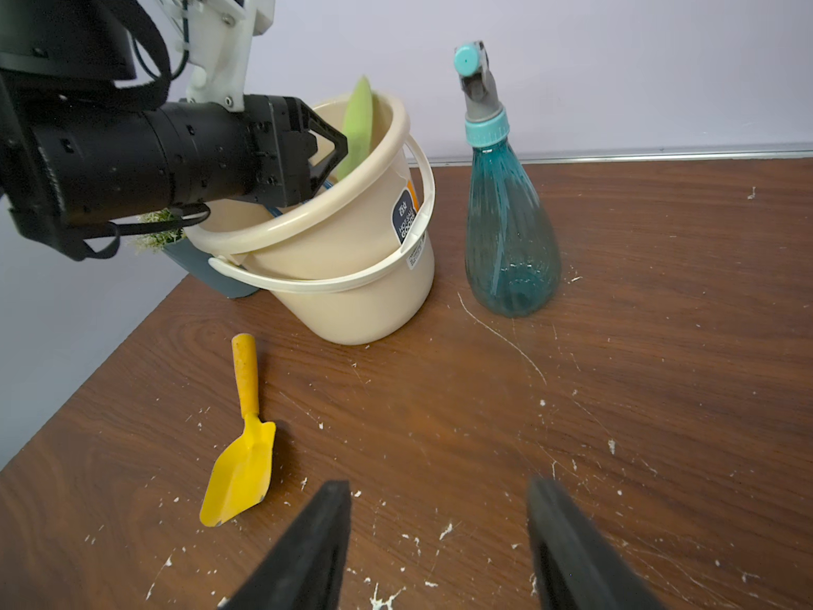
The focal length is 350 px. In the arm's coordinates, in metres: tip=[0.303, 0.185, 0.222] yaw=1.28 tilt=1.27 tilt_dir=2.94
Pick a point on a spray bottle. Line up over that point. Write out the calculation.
Spray bottle: at (512, 252)
Where the gripper would land: (515, 604)
Offset right in the picture: about 0.049 m
Offset up in the picture: about 0.218 m
Picture right, in the arm's axes = (cos(yaw), sin(yaw)) = (cos(1.28), sin(1.28)) = (0.287, 0.958)
Picture up, in the arm's axes = (-sin(yaw), cos(yaw)) = (-0.958, 0.287)
Move = offset right * picture right + offset up * picture up = 0.049 * (0.287, 0.958) + 0.218 * (-0.958, 0.287) = (-0.195, 0.110) m
Target = tip + move = (0.303, 0.185) + (-0.195, 0.110) = (0.108, 0.295) m
Length of the move = sqrt((-0.195)^2 + 0.110^2) = 0.224 m
Lined up before the move (within 0.02 m)? 0.224 >= 0.02, so no
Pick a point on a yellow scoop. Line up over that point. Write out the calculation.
Yellow scoop: at (240, 475)
Where the gripper would land: (515, 604)
Offset right in the picture: about -0.251 m
Offset up in the picture: about 0.099 m
Picture right, in the arm's axes = (cos(yaw), sin(yaw)) = (cos(1.28), sin(1.28)) = (0.287, 0.958)
Picture up, in the arm's axes = (-sin(yaw), cos(yaw)) = (-0.958, 0.287)
Move = offset right * picture right + offset up * picture up = -0.251 * (0.287, 0.958) + 0.099 * (-0.958, 0.287) = (-0.167, -0.212) m
Target = tip + move = (0.303, 0.185) + (-0.167, -0.212) = (0.136, -0.027) m
Length of the move = sqrt((-0.167)^2 + (-0.212)^2) = 0.270 m
Lined up before the move (within 0.02 m)? 0.270 >= 0.02, so no
